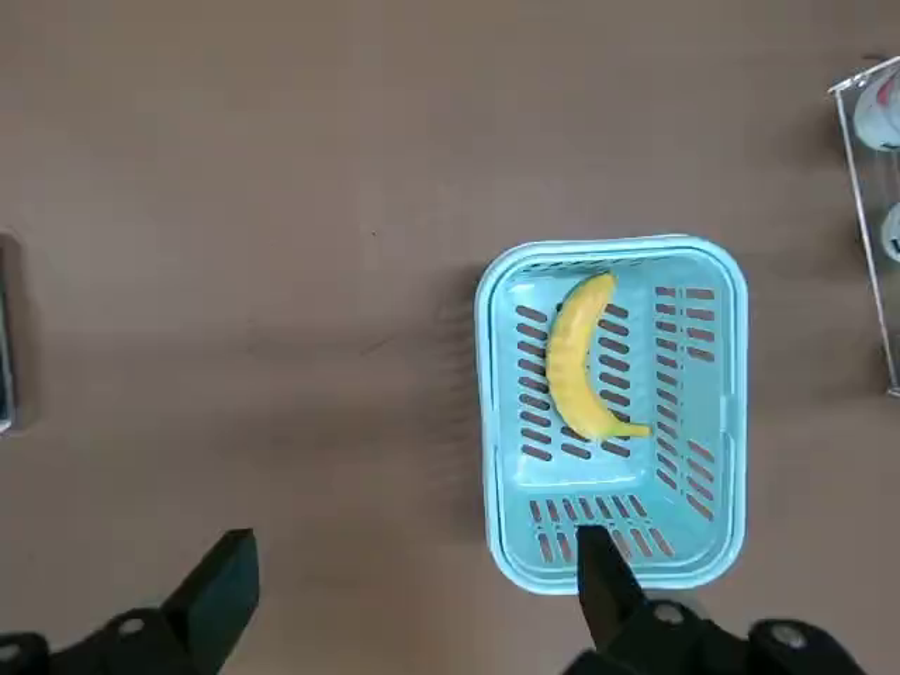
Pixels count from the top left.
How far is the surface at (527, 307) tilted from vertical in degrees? roughly 86 deg
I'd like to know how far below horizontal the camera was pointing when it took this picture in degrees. roughly 83 deg
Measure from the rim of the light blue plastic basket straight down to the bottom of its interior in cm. roughly 14.9 cm
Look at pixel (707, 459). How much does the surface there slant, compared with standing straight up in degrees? roughly 4 deg
